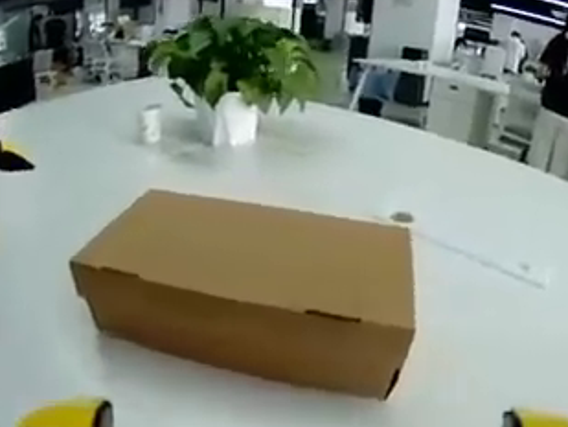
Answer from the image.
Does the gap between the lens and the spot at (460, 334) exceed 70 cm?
no
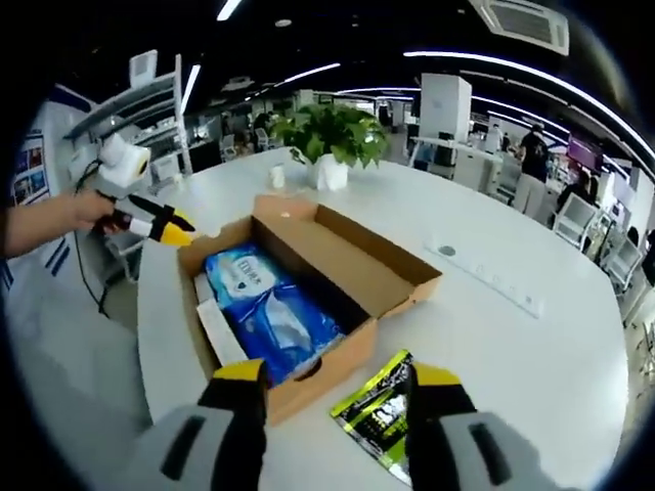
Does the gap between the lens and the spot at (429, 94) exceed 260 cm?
yes
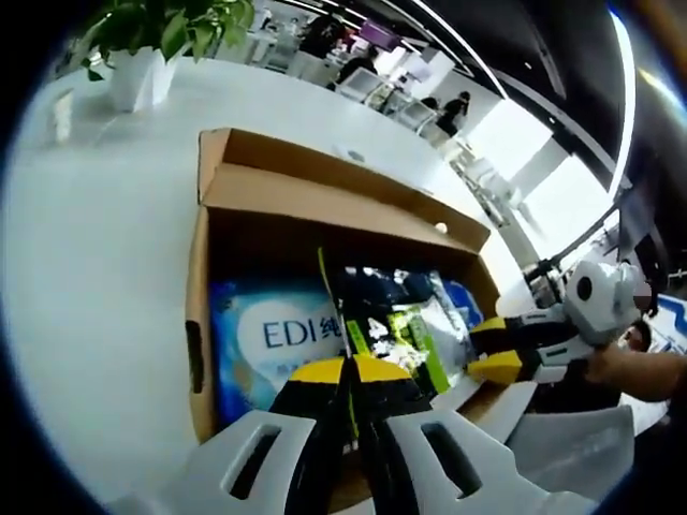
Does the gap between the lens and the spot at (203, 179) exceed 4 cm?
yes
